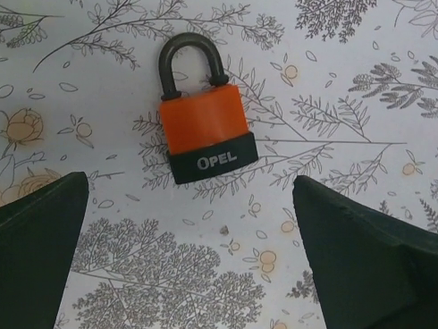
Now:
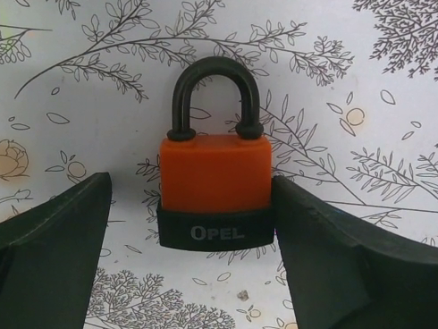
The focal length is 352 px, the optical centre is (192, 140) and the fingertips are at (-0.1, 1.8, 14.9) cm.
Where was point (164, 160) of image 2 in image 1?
[163, 112]
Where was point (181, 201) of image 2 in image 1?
[184, 142]
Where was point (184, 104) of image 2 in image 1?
[169, 66]
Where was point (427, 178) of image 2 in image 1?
[347, 116]
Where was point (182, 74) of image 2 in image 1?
[165, 46]
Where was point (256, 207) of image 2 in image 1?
[240, 133]
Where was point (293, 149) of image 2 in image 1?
[250, 100]
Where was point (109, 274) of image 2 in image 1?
[112, 223]
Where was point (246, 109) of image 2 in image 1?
[213, 68]
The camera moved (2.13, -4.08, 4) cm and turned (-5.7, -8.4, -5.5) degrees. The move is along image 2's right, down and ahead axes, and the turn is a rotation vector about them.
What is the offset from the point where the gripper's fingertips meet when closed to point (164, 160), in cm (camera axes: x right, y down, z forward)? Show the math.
Match in image 1: (163, 112)
Lens distortion: small
With the camera's turn undone = (163, 112) rotated by (5.7, 8.4, 5.5) degrees = (219, 76)
Shift in y = 76 - 160 = -84 px
Pixels from centre = 76 - 140 = -64 px
Depth = (focal length * move down - pixels from centre * move ahead) / shift = (352 * (-4.08) - (-64) * 4) / (-84) = (-1436.16 - (-256)) / (-84) = -1180.16 / (-84) = 14.0 cm
Right of the camera = (x - centre x) * depth / focal length = (164 - 192) * 14.0 / 352 = -1.1 cm
Down from the camera = (y - centre y) * depth / focal length = (160 - 140) * 14.0 / 352 = 0.8 cm
Offset = (right, down, depth) - fingertips = (-1.1, 0.8, 14.0) - (-0.1, 1.8, 14.9) = (-1.0, -1.0, -0.9) cm
Between the fingers? maybe
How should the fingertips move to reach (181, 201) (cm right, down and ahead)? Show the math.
Match in image 1: (184, 142)
Lens distortion: small
With the camera's turn undone = (184, 142) rotated by (5.7, 8.4, 5.5) degrees = (237, 108)
Shift in y = 108 - 201 = -93 px
Pixels from centre = 108 - 140 = -32 px
Depth = (focal length * move down - pixels from centre * move ahead) / shift = (352 * (-4.08) - (-32) * 4) / (-93) = (-1436.16 - (-128)) / (-93) = -1308.16 / (-93) = 14.1 cm
Right of the camera = (x - centre x) * depth / focal length = (181 - 192) * 14.1 / 352 = -0.4 cm
Down from the camera = (y - centre y) * depth / focal length = (201 - 140) * 14.1 / 352 = 2.4 cm
Offset = (right, down, depth) - fingertips = (-0.4, 2.4, 14.1) - (-0.1, 1.8, 14.9) = (-0.3, 0.6, -0.8) cm
Between the fingers? yes
